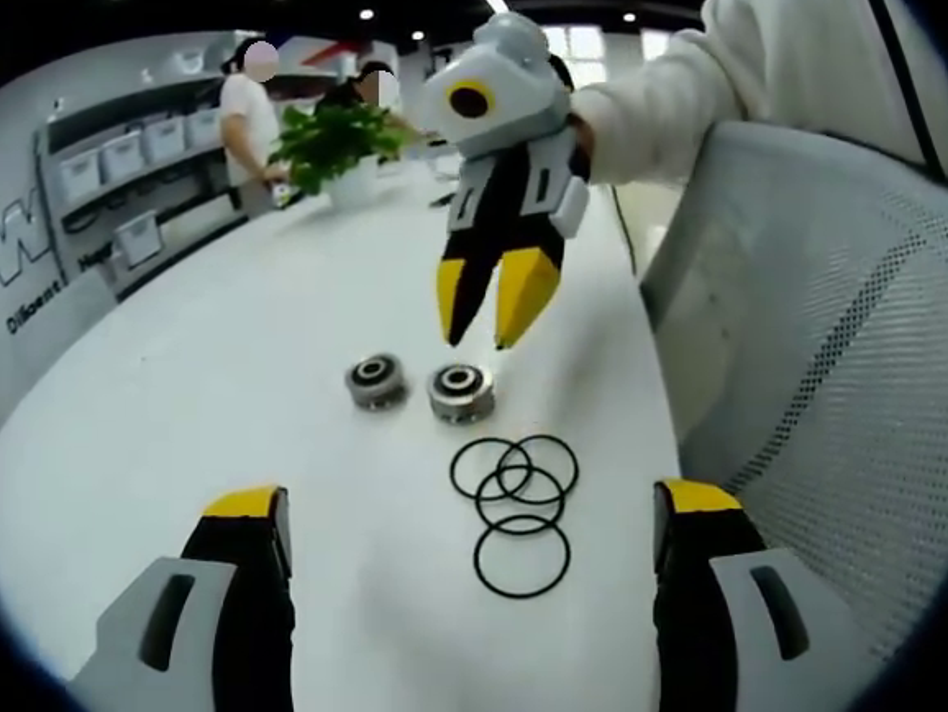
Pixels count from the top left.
Which side of centre, right or left, is the only one the green plant at x=322, y=145 is absent from?
Right.

Towing the green plant at x=322, y=145 and the small metal wheel at x=378, y=384 away from the lens together, is the small metal wheel at x=378, y=384 the trailing one?
Yes.

